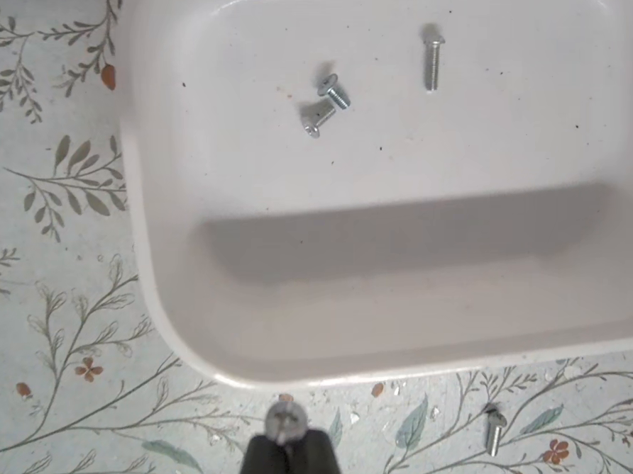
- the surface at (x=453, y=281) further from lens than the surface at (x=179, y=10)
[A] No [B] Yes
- B
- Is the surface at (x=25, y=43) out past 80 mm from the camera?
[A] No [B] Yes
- B
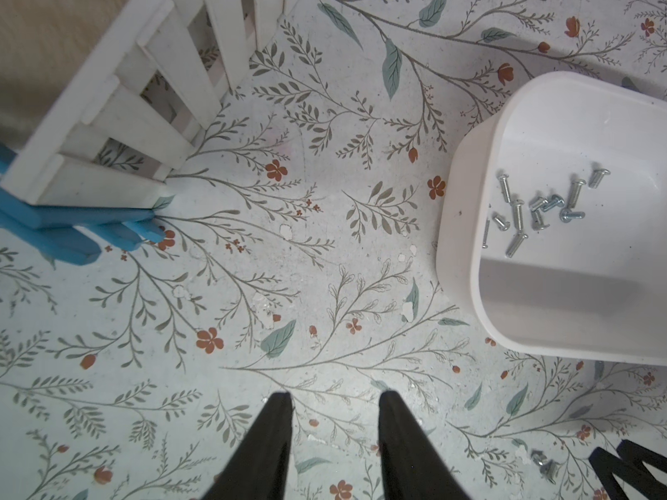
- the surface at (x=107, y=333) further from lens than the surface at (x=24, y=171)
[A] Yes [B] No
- A
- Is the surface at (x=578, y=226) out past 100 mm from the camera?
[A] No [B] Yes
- B
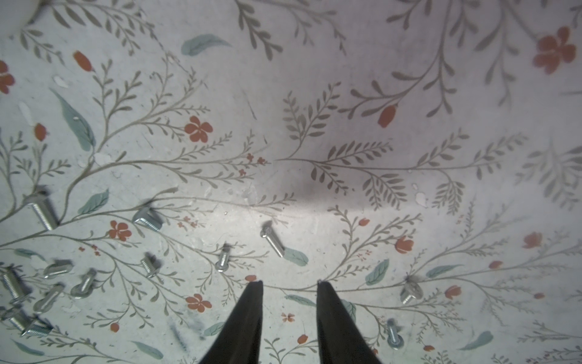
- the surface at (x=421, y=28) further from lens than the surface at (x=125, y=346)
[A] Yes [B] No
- B
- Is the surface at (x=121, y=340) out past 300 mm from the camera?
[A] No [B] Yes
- A
